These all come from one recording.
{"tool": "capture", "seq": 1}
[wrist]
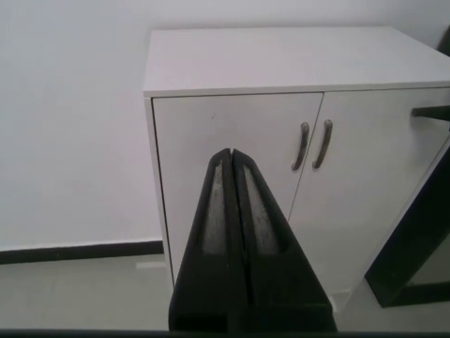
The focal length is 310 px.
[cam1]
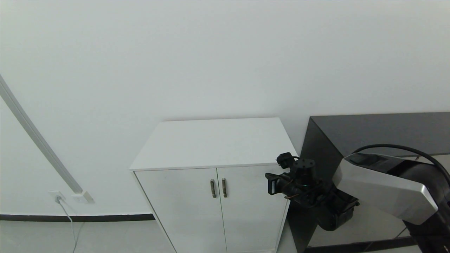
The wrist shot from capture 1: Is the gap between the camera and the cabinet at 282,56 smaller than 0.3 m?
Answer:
no
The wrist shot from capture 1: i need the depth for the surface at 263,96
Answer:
0.445 m
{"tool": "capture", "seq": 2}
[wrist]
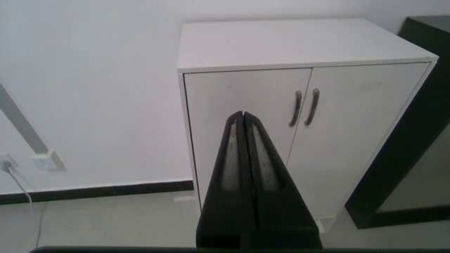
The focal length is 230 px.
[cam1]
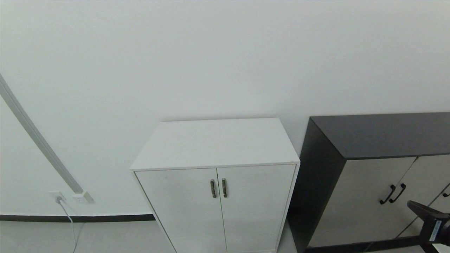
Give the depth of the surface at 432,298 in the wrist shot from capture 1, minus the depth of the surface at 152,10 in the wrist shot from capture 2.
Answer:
0.444 m
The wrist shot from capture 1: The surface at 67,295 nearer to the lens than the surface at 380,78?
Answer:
no
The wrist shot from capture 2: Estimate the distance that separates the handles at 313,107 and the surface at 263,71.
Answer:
0.152 m
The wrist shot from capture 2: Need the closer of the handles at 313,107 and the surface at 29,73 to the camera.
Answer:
the handles at 313,107
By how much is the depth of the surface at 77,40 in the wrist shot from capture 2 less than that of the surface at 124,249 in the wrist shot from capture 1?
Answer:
0.417 m
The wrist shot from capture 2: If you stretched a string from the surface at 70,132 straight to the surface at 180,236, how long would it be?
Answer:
0.596 m
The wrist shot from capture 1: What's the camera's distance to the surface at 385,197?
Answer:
0.638 m
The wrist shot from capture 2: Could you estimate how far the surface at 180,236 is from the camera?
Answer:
0.973 m
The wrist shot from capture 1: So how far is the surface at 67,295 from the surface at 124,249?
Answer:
0.228 m
